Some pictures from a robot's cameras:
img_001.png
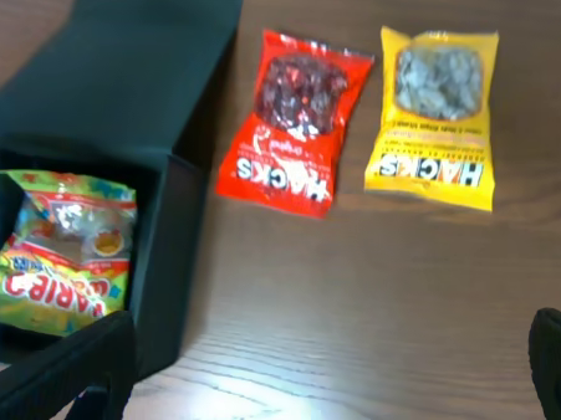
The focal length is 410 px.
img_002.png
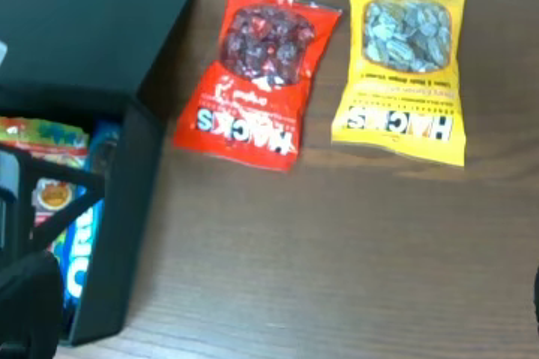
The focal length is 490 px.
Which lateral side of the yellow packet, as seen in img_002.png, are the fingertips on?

left

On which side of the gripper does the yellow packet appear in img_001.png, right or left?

right

